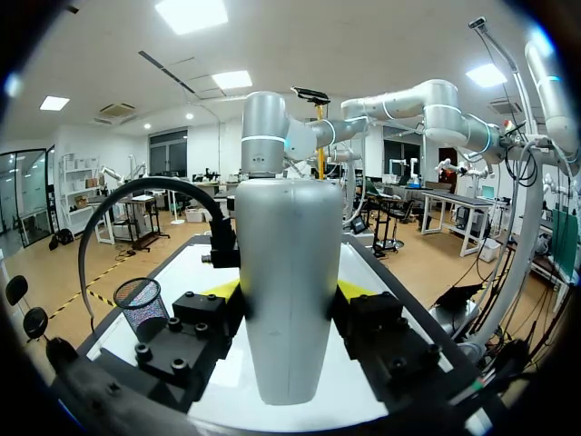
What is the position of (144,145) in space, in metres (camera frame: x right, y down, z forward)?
(-4.848, -2.227, 4.754)

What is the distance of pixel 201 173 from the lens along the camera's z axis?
16.637 ft

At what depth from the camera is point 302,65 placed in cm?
227.7

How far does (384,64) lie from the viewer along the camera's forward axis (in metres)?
1.88

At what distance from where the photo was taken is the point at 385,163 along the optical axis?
5121 mm

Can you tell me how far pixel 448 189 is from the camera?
4267 mm

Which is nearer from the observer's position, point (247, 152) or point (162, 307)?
point (162, 307)

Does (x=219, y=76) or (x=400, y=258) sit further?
(x=219, y=76)

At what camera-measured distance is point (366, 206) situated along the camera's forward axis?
2591 millimetres

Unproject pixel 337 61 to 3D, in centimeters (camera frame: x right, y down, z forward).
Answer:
(67.3, -217.1, 206.2)

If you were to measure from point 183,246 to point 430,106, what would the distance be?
3.000 ft

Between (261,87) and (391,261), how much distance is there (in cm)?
359.5

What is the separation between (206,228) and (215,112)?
2.88 meters

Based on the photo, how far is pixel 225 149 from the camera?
494.5 cm

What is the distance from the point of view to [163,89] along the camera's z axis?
232.3cm

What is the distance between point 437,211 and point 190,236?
633.8 centimetres

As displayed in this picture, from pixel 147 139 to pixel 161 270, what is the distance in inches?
264.42

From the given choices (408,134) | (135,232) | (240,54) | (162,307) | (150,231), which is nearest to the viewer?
(162,307)

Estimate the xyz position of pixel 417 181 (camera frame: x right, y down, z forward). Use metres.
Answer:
(2.982, -0.738, 3.766)

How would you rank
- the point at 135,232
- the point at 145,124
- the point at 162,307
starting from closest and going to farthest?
1. the point at 162,307
2. the point at 135,232
3. the point at 145,124

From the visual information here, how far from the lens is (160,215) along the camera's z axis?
4.20 meters

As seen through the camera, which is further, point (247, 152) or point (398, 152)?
point (398, 152)

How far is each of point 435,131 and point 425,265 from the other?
2068 mm
